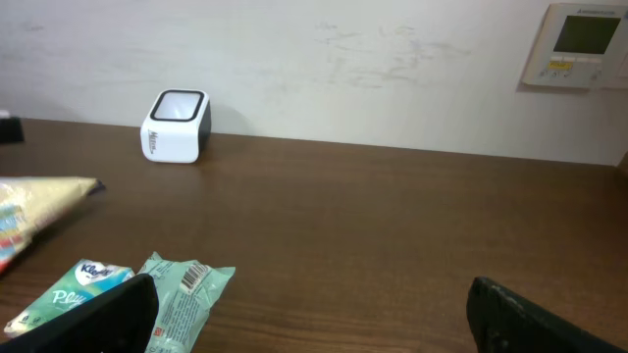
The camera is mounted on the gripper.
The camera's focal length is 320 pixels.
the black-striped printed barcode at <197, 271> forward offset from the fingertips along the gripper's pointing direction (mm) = 140
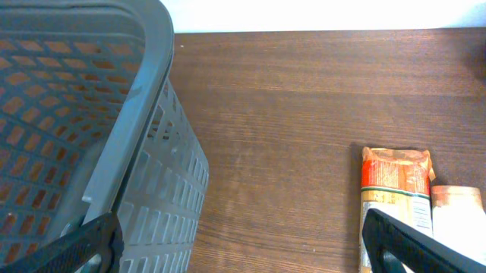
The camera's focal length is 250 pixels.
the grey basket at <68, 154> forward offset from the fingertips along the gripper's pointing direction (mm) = 283
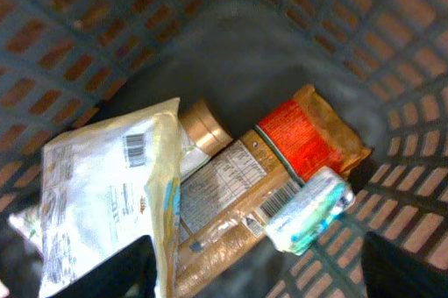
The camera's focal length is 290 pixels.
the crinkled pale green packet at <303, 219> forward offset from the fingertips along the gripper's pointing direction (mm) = 106
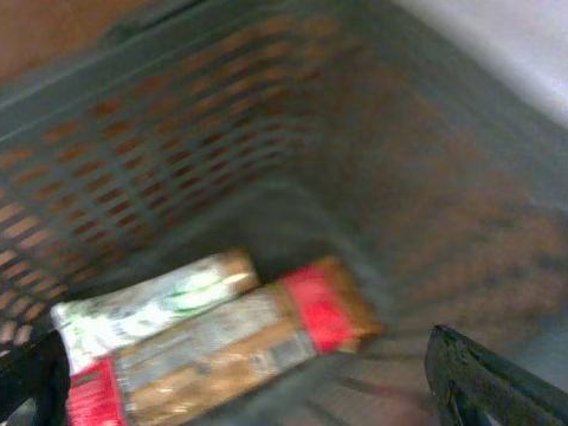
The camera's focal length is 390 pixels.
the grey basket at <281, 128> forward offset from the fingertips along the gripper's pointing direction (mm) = 345
